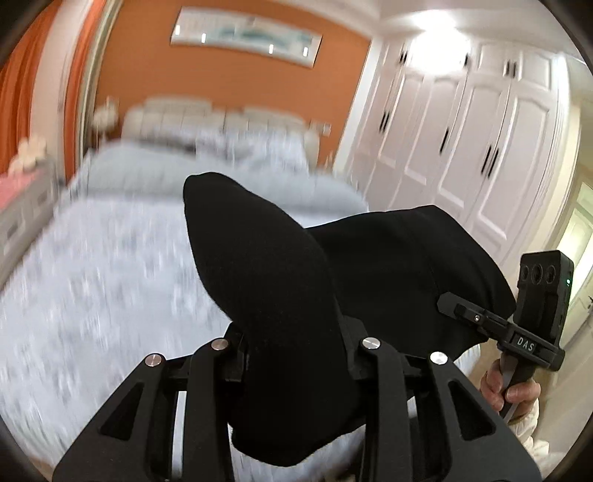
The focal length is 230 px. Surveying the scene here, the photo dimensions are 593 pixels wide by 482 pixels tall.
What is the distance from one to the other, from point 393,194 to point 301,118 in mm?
1229

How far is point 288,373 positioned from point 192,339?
51.3cm

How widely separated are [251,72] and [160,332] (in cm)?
222.3

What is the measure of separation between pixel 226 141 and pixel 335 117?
4.786 feet

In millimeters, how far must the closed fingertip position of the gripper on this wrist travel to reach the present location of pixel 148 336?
505

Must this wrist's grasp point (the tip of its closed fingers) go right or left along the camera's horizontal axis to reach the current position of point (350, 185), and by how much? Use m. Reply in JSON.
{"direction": "right", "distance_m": 0.364}

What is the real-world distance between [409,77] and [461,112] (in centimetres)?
78.2

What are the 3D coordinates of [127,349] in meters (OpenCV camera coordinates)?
(-0.390, 0.252, 0.380)

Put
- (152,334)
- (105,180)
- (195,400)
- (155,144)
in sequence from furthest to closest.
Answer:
(155,144) → (105,180) → (152,334) → (195,400)

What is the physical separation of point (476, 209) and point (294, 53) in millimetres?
2126

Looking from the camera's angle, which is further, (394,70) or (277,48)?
(394,70)

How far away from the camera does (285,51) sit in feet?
5.446

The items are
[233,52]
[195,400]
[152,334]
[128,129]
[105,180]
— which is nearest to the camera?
[195,400]

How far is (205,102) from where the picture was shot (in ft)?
5.490

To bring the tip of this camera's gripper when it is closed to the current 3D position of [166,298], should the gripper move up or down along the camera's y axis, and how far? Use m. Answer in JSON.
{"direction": "down", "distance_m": 0.125}

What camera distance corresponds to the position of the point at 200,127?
5.391 feet

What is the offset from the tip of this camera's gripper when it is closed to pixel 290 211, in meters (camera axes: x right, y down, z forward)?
(-0.023, -0.194, 1.103)

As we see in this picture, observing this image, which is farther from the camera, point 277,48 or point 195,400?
point 277,48

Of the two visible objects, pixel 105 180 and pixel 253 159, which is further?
pixel 253 159

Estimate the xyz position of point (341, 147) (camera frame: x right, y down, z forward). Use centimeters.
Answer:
(55.1, -112.2, 253.3)

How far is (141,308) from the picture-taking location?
0.491m

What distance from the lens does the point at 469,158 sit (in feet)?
4.037

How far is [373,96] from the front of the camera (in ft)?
7.080

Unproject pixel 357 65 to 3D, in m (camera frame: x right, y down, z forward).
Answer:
(0.701, -1.982, 1.948)

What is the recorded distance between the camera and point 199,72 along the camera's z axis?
154.8cm

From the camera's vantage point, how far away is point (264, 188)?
1.182m

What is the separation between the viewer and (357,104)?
226.3cm
